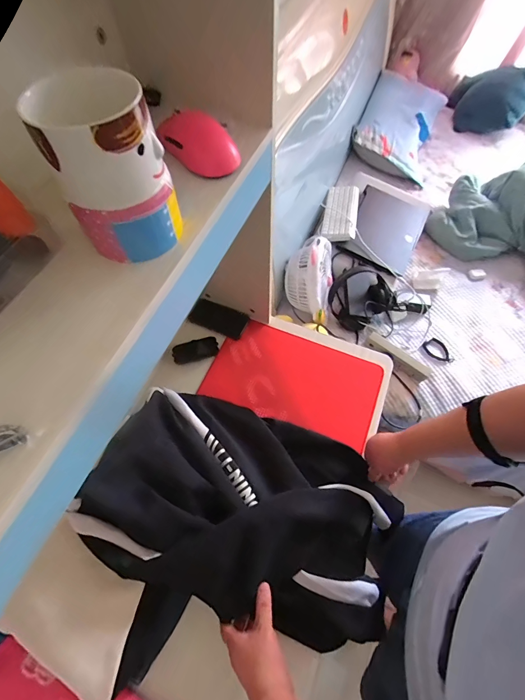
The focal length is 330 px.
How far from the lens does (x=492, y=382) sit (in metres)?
1.05

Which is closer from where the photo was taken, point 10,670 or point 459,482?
point 10,670

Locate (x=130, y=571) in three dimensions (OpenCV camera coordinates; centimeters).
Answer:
(-19.5, 33.0, 48.3)

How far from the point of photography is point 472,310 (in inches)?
46.74

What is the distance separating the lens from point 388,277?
3.726 ft

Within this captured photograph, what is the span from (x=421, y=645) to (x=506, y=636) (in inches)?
7.81

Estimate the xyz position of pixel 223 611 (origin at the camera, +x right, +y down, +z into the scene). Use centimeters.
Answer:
(-6.3, 42.1, 52.4)

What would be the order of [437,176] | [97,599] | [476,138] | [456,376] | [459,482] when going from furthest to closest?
[476,138], [437,176], [459,482], [456,376], [97,599]

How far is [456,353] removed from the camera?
109.6cm

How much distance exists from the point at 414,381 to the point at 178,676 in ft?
2.98

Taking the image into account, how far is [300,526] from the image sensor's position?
0.58 meters

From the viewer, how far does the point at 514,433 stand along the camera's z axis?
0.44 meters

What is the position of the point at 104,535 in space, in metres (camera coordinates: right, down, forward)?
(-0.242, 0.284, 0.499)

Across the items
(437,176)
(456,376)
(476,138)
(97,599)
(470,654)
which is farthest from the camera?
(476,138)

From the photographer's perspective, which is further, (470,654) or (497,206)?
(497,206)

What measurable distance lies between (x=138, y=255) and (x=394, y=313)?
1004 mm

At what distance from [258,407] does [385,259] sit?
863mm

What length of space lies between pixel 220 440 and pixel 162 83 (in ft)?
1.93

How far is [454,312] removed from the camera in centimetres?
118.3

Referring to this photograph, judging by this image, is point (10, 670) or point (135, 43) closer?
point (135, 43)

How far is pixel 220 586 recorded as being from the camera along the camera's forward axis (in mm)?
525

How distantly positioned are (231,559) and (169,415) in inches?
10.65

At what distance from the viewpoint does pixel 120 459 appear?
20.88 inches
